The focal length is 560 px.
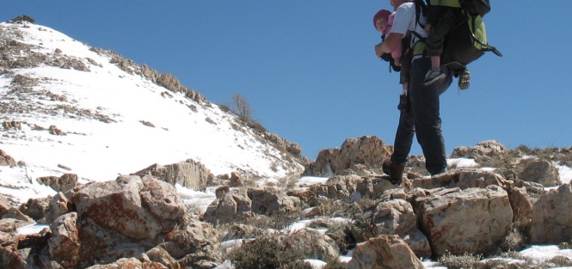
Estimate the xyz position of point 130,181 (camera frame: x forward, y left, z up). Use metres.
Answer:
(4.61, 1.32, -0.40)

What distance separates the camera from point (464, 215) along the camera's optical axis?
15.0 feet

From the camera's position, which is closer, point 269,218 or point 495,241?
point 495,241

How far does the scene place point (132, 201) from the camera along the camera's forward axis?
4.46 m

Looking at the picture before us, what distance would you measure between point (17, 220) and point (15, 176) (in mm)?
9696

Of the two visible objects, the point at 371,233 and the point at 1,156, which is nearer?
the point at 371,233

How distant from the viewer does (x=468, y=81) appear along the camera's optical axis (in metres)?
5.78

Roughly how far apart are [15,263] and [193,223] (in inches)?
57.6

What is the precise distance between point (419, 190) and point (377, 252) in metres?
2.33

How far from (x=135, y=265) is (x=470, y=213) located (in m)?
2.69

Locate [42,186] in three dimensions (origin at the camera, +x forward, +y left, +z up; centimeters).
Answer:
(1630, 735, -158)

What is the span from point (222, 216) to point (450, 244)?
3.24 metres

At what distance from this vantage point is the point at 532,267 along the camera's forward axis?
12.8 feet

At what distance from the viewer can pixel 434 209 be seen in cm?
465

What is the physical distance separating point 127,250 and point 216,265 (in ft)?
2.47

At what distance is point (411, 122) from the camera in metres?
6.43

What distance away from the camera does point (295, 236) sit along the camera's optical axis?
4.51m

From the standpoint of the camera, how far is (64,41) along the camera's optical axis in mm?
48584

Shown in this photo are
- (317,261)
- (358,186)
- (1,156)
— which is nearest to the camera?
(317,261)

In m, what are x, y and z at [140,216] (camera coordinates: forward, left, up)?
(4.49, 1.20, -0.67)

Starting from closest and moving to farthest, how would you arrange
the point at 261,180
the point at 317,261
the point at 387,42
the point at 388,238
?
the point at 388,238 → the point at 317,261 → the point at 387,42 → the point at 261,180

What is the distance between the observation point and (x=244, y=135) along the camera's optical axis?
4102 centimetres

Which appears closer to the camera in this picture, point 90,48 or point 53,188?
point 53,188
